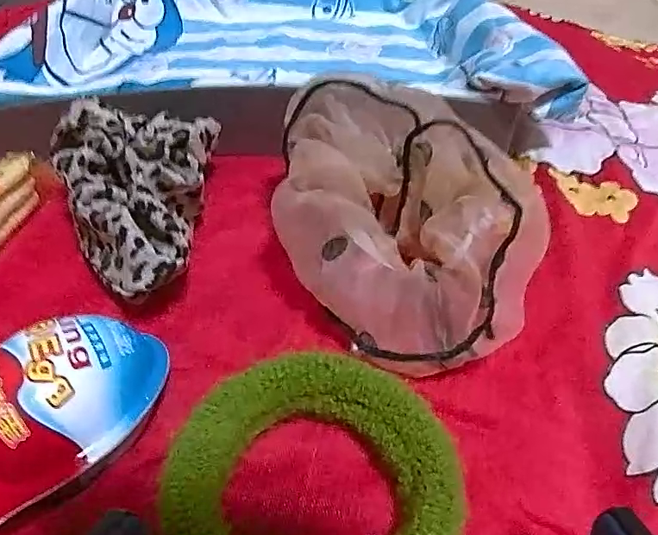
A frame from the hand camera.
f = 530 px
Prompt: How far are the box at pixel <241, 124> and the patterned scrunchie at pixel <134, 193> from each other?
Response: 88mm.

Prompt: The sheer scrunchie at pixel <405, 241> vs the cloth at pixel <293, 25>: is the first one farther from the camera? (yes/no)
Response: No.

Prompt: How far are the cloth at pixel <293, 25> and the egg-shaped toy pack at pixel <69, 413> from each other?
Response: 353mm.

Prompt: The spot at pixel <429, 38> to the sheer scrunchie at pixel <405, 241>, how far?
Response: 262mm.

Prompt: The spot at pixel <107, 417> to the spot at pixel <214, 22>, how far?
Response: 370mm.

Prompt: distance camera the patterned scrunchie at pixel <134, 193>
Response: 170mm.

Prompt: Q: distance between the spot at pixel <520, 365> and the spot at pixel <443, 241>?
Response: 48mm.

Prompt: Estimate depth: the box at pixel <241, 124>.
Response: 243mm.

